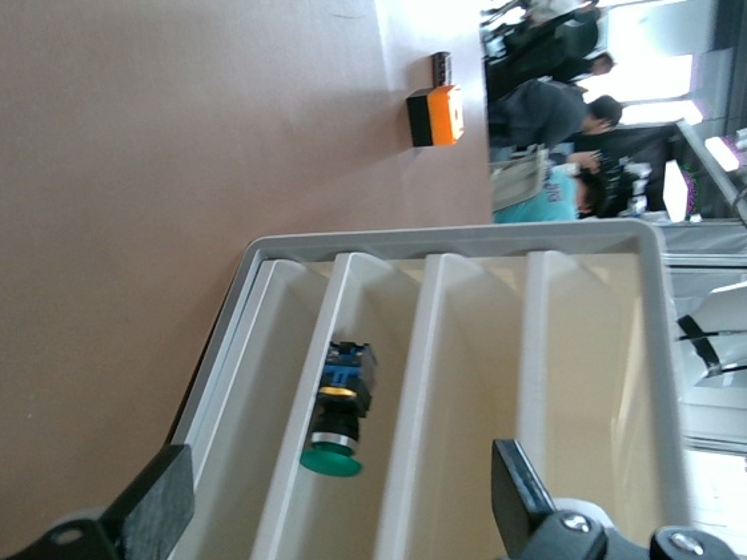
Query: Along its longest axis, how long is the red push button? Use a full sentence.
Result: I can't answer that: there isn't a red push button in the photo.
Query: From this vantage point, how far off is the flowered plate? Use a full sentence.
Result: This photo doesn't show any flowered plate.
